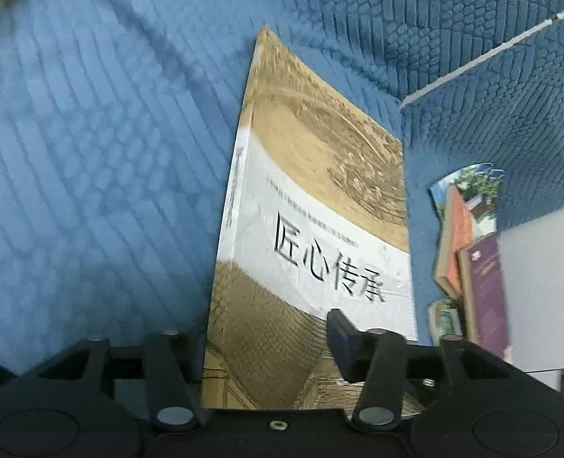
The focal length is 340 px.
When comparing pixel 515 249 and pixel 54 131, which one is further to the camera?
pixel 515 249

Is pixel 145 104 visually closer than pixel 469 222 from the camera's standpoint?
Yes

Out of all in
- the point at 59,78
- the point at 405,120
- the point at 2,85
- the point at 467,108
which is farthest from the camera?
the point at 405,120

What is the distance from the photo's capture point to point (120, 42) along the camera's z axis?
0.181 m

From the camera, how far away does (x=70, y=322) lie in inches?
5.23

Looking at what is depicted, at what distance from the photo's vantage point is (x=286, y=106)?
250 mm

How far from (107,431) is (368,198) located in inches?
10.49

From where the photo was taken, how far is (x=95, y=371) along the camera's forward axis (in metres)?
0.073

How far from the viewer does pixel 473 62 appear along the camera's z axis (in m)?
0.325

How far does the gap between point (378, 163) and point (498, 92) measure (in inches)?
6.96

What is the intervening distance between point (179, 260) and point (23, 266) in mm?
81

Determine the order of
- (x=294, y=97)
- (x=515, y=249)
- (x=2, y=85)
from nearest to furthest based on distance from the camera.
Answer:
1. (x=2, y=85)
2. (x=294, y=97)
3. (x=515, y=249)

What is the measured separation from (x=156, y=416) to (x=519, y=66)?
41.2cm

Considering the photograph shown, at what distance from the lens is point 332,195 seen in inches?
10.08

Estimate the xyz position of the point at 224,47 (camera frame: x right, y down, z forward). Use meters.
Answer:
(-0.044, -0.140, 0.239)

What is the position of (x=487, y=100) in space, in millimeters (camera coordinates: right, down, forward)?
(235, -148, 327)

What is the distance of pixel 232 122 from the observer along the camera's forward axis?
0.223 metres

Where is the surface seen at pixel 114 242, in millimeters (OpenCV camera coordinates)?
(-82, 6, 156)

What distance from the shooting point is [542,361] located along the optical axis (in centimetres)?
49.5

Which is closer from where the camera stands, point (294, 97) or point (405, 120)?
point (294, 97)

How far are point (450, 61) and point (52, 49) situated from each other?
0.390 meters

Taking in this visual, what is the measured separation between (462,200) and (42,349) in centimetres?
48.6

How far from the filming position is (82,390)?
6.1 centimetres
